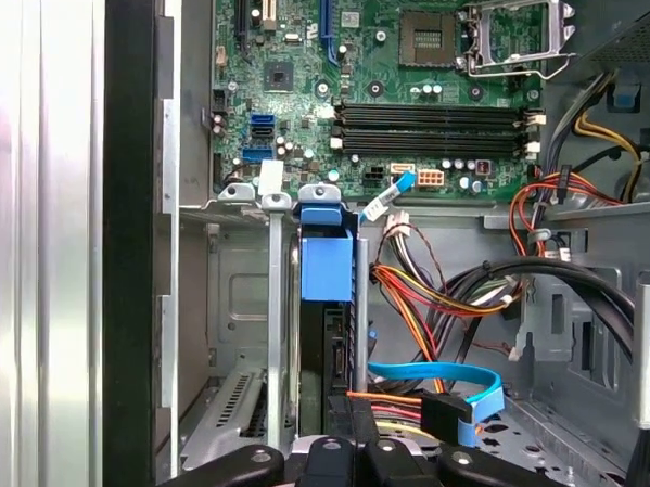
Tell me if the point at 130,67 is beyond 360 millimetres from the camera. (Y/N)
N

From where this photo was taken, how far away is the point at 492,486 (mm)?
95

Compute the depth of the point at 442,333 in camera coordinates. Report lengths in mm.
278

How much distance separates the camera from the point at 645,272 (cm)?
22.1

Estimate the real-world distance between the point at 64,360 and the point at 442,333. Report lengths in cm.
28.8

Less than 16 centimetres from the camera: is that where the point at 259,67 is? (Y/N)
N

